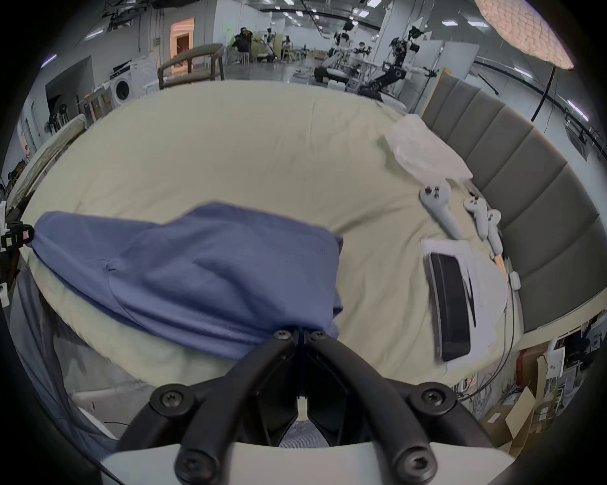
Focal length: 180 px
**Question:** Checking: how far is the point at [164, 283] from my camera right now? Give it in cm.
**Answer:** 11.5 cm.

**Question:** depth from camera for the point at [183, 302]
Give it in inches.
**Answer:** 4.7 in.

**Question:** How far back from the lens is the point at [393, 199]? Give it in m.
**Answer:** 0.298 m.

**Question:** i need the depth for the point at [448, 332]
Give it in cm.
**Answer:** 17.8 cm.

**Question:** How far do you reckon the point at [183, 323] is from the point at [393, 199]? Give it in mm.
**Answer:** 343 mm.

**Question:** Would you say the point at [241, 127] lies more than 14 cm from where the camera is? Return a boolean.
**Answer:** True

